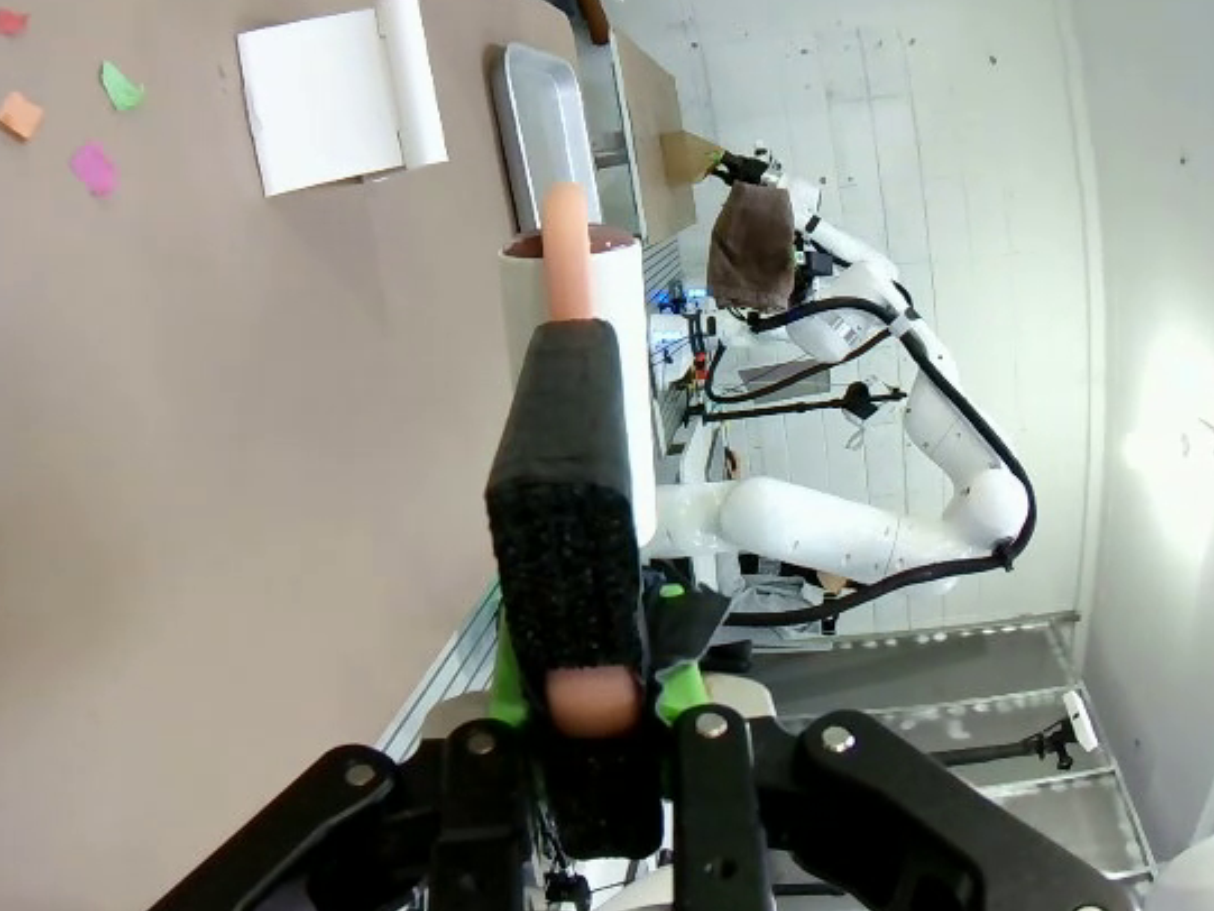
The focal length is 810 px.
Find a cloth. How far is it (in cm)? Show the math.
Location: (750, 252)
Endpoints: (750, 185), (750, 308)
Span in pixels = 308 - 185 = 123 px
Real span ~ 16.0 cm
Distance = focal length * real span / span in pixels = 810 * 16.0 / 123 = 105.4 cm
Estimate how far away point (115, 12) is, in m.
0.309
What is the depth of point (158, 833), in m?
0.305
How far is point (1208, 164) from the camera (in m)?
2.197
